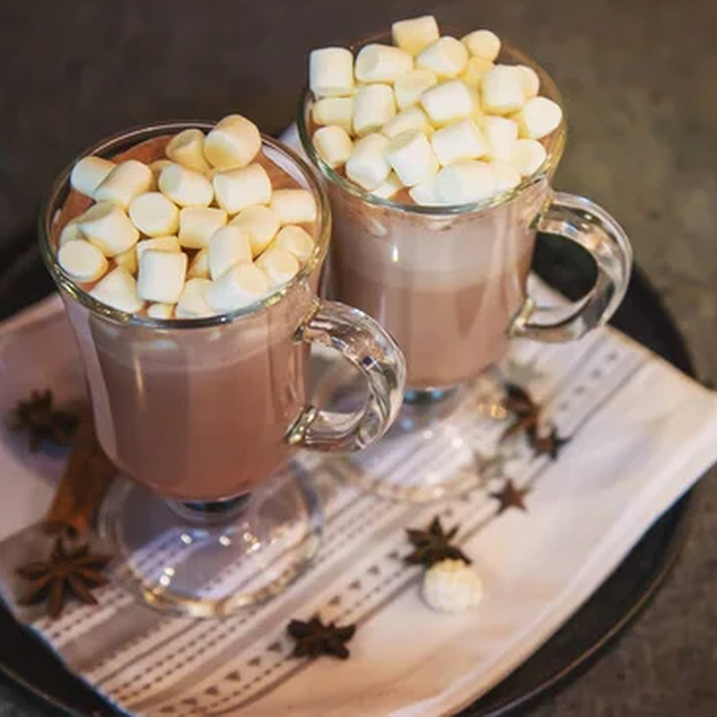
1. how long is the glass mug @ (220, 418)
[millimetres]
137 millimetres
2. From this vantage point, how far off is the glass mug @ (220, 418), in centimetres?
51.7 centimetres
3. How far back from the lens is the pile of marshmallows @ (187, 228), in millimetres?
490 millimetres
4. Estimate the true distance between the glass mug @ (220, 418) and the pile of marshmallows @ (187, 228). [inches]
2.3 inches
